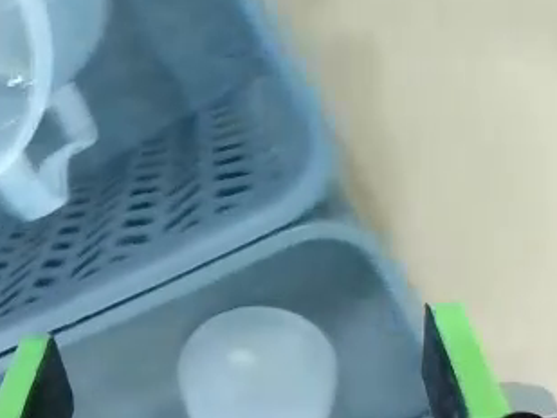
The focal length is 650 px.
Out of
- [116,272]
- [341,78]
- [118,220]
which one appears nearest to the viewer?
[116,272]

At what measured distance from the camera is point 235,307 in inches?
13.26

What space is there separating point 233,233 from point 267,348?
0.14 metres

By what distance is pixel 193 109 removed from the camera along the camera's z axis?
289 millimetres

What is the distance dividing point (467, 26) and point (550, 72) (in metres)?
0.05

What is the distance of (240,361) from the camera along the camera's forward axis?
0.31 metres

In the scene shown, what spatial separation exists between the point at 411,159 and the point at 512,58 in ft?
0.23

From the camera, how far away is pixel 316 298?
0.34 metres

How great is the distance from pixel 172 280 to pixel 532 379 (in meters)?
0.29

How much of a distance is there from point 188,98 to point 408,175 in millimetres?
114

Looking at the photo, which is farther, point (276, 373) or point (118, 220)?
point (276, 373)

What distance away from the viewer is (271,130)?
220 millimetres

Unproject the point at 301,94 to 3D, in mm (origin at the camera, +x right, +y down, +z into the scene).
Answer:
(6, -29, 166)

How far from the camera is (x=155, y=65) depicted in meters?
0.28

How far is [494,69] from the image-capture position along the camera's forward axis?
0.30 meters

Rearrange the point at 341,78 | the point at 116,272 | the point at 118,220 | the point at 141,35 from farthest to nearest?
the point at 341,78 > the point at 141,35 > the point at 118,220 > the point at 116,272

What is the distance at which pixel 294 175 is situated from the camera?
17.9 centimetres

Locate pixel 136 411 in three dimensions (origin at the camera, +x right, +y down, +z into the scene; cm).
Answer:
(-8.1, 12.1, 36.7)

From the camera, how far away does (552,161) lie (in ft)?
1.05

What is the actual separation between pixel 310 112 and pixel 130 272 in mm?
69

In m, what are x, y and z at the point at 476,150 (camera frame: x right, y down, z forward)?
(0.099, -0.027, 0.315)

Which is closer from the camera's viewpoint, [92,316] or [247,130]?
[92,316]

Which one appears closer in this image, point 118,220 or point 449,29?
point 118,220
